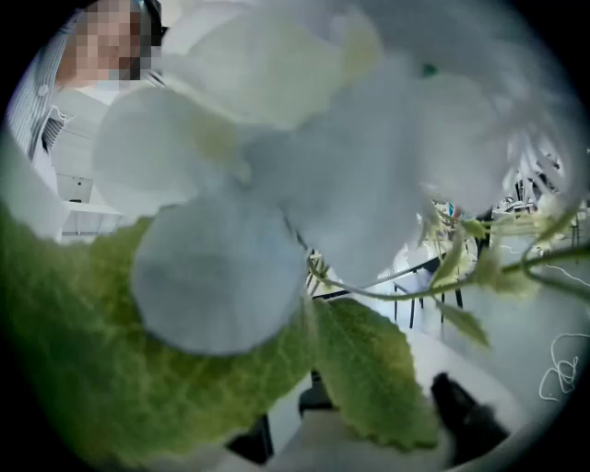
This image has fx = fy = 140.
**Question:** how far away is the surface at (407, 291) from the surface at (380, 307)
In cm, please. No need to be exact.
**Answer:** Roughly 73 cm.

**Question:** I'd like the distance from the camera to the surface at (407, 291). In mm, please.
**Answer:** Close to 943 mm.

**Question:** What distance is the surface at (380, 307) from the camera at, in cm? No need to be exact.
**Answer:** The camera is 150 cm from the surface at (380, 307).

